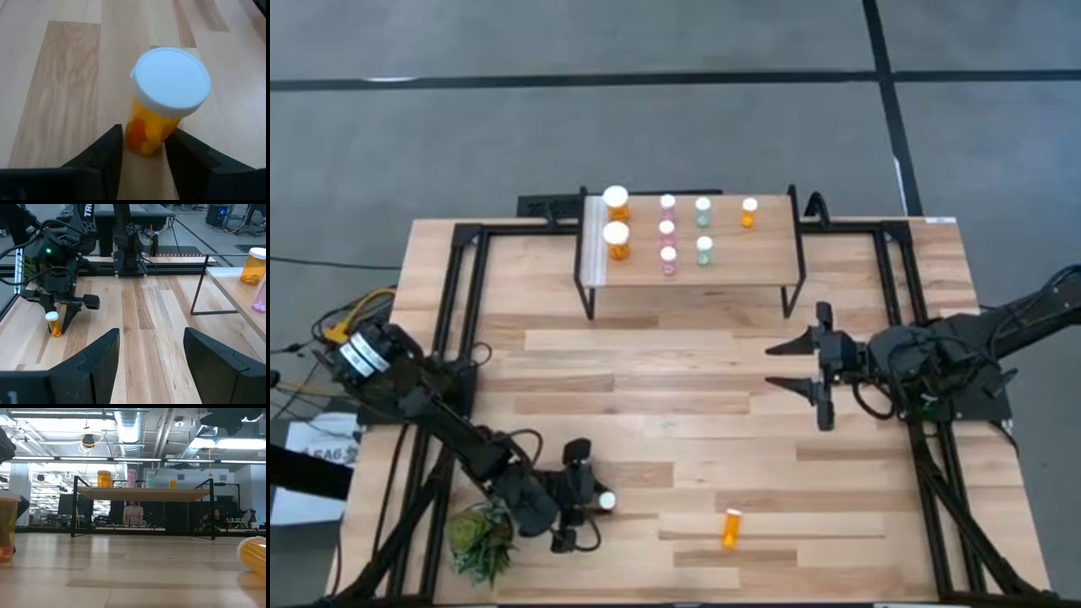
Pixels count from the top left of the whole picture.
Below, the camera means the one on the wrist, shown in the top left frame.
the point at <190, 39> distance to camera - 6.7 in.
Distance (the orange medicine bottle @ <161, 111>, the point at <190, 39>) - 5.4 in.
the point at <265, 20>–the point at <14, 72> distance - 10.1 in.
Euclidean the point at <72, 107>–the point at <107, 184> - 2.6 in.
